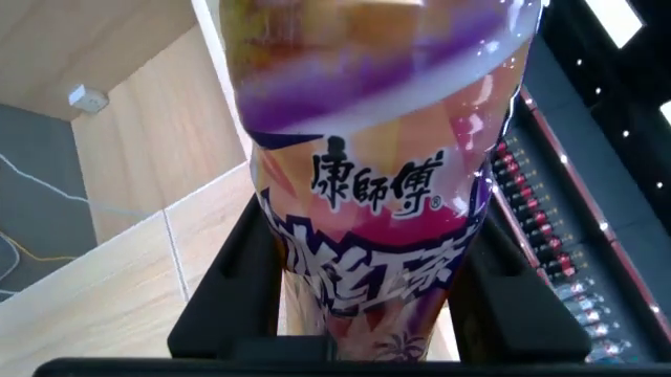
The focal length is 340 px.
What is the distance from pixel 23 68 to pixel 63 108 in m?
0.199

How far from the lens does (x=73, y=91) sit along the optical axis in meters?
1.165

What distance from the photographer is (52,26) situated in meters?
0.953

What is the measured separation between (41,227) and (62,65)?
506 millimetres

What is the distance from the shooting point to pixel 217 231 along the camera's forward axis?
1.205ft

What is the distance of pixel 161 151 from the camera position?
111.0cm

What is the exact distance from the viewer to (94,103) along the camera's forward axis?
120.1 centimetres

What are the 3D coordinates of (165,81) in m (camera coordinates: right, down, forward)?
(-0.565, -0.360, 1.149)

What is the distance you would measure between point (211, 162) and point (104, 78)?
1.741 feet

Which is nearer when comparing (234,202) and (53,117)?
(234,202)

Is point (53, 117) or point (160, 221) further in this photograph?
point (53, 117)

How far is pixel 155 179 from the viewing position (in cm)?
110.5

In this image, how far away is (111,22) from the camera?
1002 millimetres

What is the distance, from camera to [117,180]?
1171 millimetres

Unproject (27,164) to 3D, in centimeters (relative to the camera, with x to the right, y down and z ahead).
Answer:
(-97.4, -7.5, 108.9)

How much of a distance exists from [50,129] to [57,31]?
397 mm

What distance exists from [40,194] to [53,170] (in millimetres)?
111

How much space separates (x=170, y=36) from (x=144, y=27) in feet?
0.263

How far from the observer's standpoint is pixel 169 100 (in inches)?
44.45

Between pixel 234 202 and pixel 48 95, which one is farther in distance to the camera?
pixel 48 95

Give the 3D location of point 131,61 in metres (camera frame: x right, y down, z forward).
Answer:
(-0.677, -0.426, 1.145)
